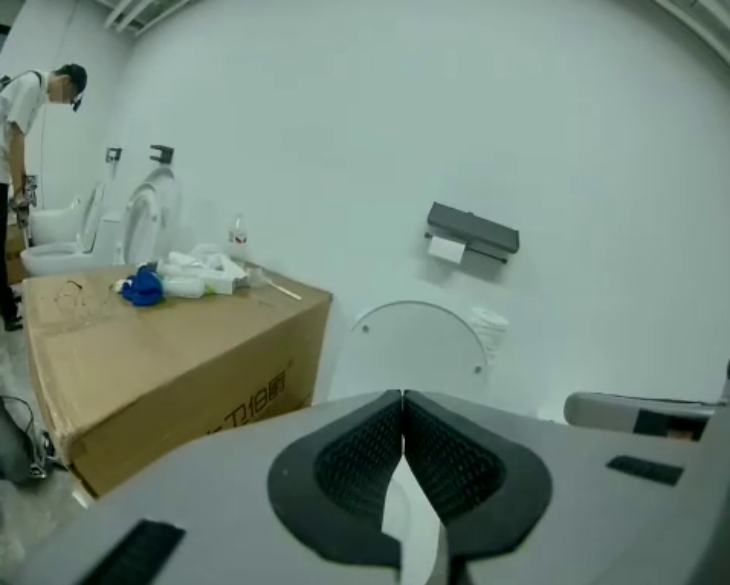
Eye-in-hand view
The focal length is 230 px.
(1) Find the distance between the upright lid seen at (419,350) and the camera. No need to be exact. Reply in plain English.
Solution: The distance between the lens and the upright lid seen at (419,350) is 20 inches.
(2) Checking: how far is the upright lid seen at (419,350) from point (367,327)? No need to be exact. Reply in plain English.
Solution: As the crow flies, the upright lid seen at (419,350) to point (367,327) is 5 inches.
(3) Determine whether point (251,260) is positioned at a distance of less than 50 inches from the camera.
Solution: Yep
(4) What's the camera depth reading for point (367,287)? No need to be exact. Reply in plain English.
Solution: By my estimate, point (367,287) is 33 inches from the camera.
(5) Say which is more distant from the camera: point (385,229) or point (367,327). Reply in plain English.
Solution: Between point (385,229) and point (367,327), the one lying at greater depth is point (385,229).
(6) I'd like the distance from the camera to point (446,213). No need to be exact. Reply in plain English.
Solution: From the viewpoint of this photo, point (446,213) is 25 inches away.
